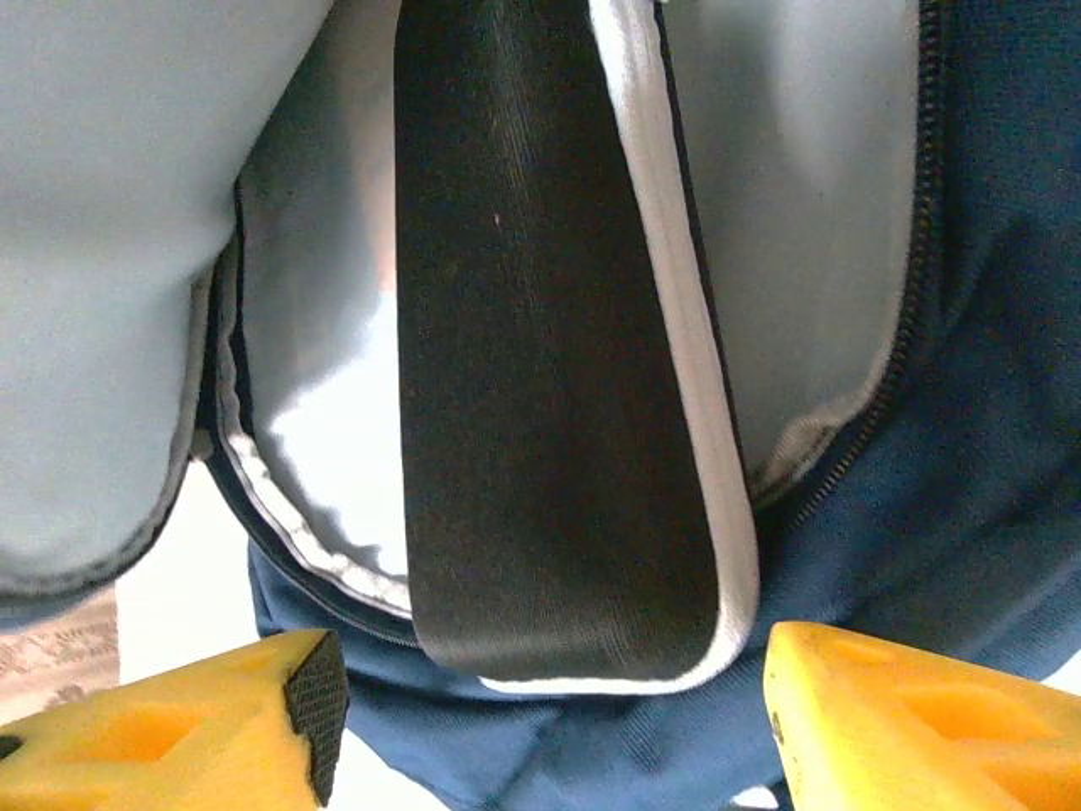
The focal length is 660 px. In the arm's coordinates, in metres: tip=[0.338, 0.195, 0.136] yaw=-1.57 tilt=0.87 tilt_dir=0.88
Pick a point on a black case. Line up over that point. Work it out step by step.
Black case: at (541, 423)
Spot straight below the gripper: (597, 640)
Gap right in the picture ≈ -0.009 m
Gap up in the picture ≈ 0.034 m
Picture right, in the arm's axes = (cos(yaw), sin(yaw)) = (cos(-1.57), sin(-1.57)) = (0.001, -1.000)
Picture up, in the arm's axes = (-sin(yaw), cos(yaw)) = (1.000, 0.001)
Move = gap right · picture right + gap up · picture up = -0.009 · (0.001, -1.000) + 0.034 · (1.000, 0.001) = (0.034, 0.009) m
New position = tip + move = (0.338, 0.195) + (0.034, 0.009) = (0.372, 0.204) m
Distance to move = √(0.034² + 0.009²) = 0.035 m
Lined up before moving (within 0.02 m)? 0.035 ≥ 0.02, so no
